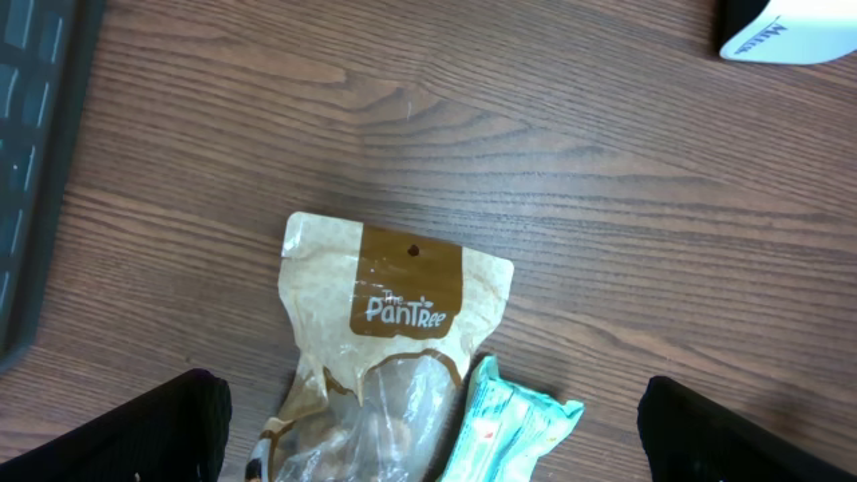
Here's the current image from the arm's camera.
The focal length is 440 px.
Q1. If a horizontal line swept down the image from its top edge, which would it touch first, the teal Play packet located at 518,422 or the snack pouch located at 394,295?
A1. the snack pouch

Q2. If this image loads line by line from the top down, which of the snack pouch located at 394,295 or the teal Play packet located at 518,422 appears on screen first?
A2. the snack pouch

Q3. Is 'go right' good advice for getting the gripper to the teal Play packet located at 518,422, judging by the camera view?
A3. yes

